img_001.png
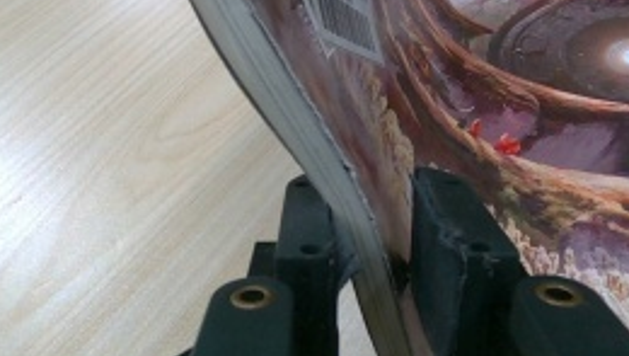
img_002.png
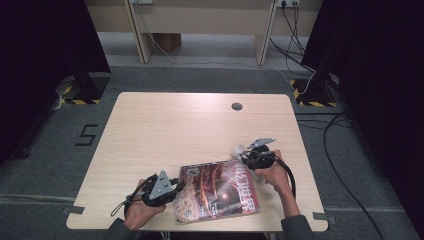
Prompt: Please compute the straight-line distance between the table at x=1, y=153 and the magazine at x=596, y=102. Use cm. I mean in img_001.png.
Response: Approx. 25.5 centimeters.

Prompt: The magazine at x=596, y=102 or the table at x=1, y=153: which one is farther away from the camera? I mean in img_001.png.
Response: The table.

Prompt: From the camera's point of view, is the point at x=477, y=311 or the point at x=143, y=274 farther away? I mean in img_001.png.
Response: The point at x=143, y=274.

